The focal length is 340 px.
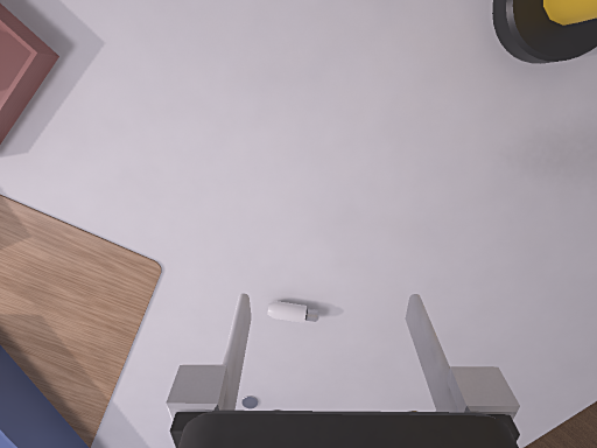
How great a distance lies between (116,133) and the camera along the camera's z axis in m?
0.30

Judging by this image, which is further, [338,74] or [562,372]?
[562,372]

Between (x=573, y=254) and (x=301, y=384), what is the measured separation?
0.31 m

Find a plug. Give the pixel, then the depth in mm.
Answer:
(292, 312), 344 mm

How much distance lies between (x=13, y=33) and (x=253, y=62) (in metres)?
0.17

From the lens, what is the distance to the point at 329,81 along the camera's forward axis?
28.3 cm

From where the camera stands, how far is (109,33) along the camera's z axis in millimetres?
273

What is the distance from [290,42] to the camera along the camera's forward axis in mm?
274

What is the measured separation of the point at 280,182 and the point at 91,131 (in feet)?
0.56

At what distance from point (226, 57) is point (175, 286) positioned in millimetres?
224

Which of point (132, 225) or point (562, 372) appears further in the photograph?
point (562, 372)

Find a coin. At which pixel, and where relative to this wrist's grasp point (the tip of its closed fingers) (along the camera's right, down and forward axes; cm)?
[250, 401], offset (-7.0, 17.5, 25.9)

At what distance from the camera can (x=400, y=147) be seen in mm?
301

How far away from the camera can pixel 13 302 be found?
0.36 meters

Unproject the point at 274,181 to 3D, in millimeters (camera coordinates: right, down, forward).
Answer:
(-22, -39, 313)

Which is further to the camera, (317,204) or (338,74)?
(317,204)

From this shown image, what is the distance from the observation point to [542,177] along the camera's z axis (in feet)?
1.01

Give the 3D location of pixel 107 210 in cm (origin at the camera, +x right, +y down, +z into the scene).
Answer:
(-18.1, -1.3, 32.6)

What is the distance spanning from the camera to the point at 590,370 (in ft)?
1.26
